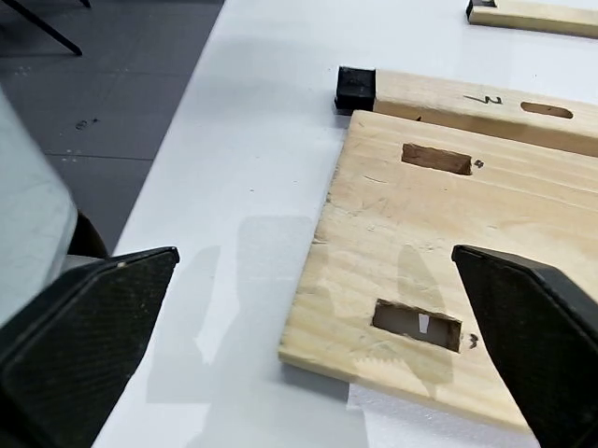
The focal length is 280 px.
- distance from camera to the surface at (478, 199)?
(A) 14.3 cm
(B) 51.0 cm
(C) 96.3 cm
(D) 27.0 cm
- A
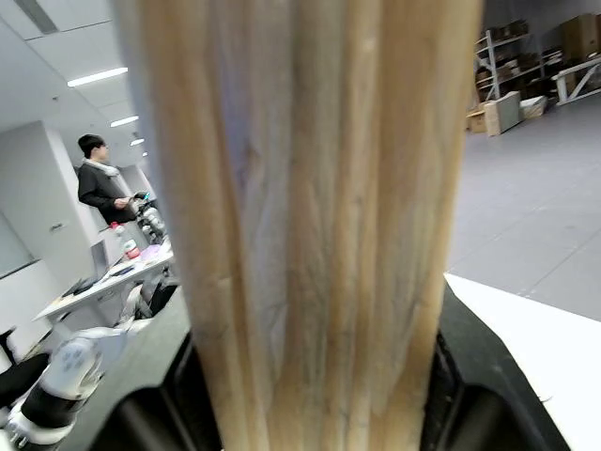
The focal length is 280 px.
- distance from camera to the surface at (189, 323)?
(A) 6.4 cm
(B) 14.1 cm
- A
